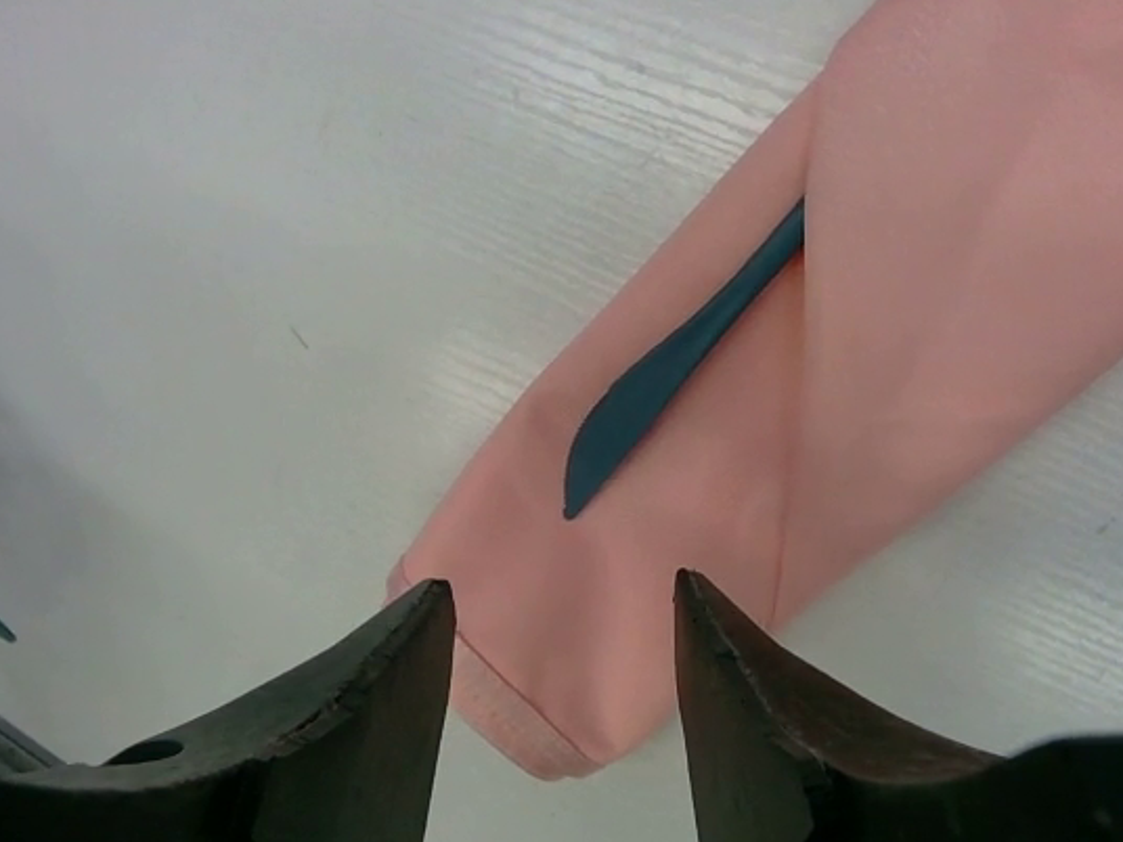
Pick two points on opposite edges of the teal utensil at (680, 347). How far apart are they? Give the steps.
Physical size ≈ 8.9 cm
Edges: (564, 489), (800, 201)
Size in the image = √((800 − 564)² + (489 − 201)²) = 372 px
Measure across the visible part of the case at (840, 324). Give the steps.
Physical size ≈ 8.6 cm
Edges: (722, 180), (967, 480)
Size in the image = √((967 − 722)² + (480 − 180)²) = 387 px
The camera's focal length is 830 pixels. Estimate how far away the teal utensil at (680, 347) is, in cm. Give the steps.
Distance from the camera = focal length × physical size / size in the image = 830 × 8.9 / 372 = 19.9 cm
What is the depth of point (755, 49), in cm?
18.6
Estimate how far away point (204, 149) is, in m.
0.255
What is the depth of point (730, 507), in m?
0.199
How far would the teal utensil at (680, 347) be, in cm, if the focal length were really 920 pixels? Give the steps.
Distance from the camera = focal length × physical size / size in the image = 920 × 8.9 / 372 = 22.0 cm
